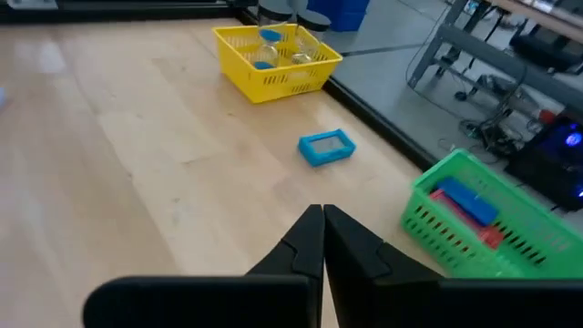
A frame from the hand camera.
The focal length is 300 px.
Work out how far the spot at (x=416, y=224) is from the spot at (x=516, y=115). Use inches.
105.1 in

Looking at this photo, is the spot at (x=9, y=66) or the spot at (x=108, y=270) farther from where the picture was taken?
the spot at (x=9, y=66)

Please report how much more distance separates the camera from the spot at (x=516, y=115) than from the spot at (x=475, y=219). Use inches.
80.3 in

Which is closer to where the photo was taken from, the spot at (x=416, y=224) or the spot at (x=458, y=59)?
the spot at (x=416, y=224)

Quick one: depth of the spot at (x=411, y=87) (inches)?
93.6 in

Taking depth into account, what's the distance between the spot at (x=9, y=66) and the spot at (x=458, y=59) (inches)?
121.9 in

